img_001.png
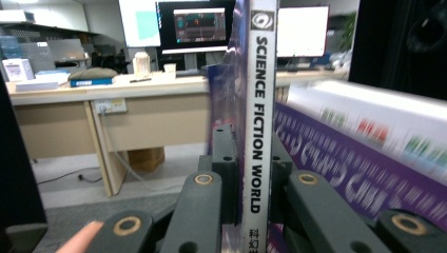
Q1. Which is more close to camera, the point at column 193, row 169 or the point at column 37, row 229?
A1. point at column 37, row 229

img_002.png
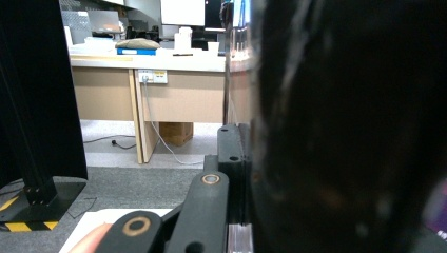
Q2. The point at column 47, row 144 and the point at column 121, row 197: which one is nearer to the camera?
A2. point at column 47, row 144

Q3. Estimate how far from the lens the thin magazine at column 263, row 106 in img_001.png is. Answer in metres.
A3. 0.07

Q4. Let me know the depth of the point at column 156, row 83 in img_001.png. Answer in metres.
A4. 1.36

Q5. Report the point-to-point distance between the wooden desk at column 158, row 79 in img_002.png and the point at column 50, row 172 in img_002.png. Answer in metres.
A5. 0.77

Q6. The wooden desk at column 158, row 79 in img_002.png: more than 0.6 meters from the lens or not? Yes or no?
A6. yes

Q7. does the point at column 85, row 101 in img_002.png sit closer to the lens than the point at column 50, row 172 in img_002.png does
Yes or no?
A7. no

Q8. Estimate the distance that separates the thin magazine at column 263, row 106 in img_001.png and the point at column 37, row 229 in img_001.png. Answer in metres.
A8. 1.70

